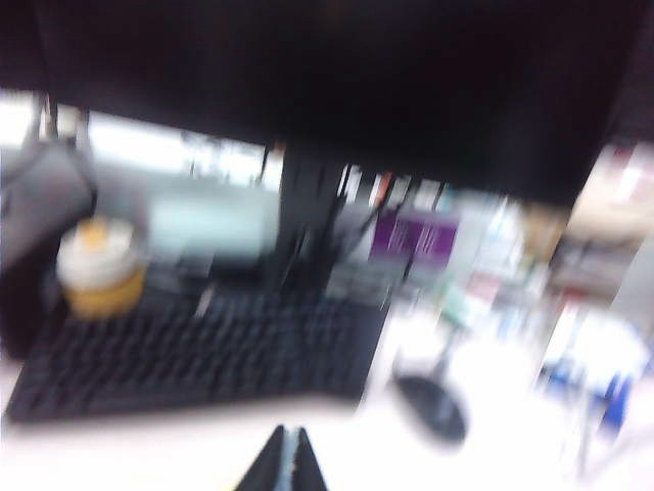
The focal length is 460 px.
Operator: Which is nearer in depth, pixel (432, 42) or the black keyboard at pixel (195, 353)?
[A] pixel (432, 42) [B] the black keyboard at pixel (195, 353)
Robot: [A]
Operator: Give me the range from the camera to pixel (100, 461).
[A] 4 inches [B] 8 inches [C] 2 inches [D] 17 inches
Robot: [D]
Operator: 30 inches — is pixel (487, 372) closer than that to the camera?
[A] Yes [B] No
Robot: [A]
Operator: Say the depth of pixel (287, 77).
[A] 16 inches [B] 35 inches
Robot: [A]
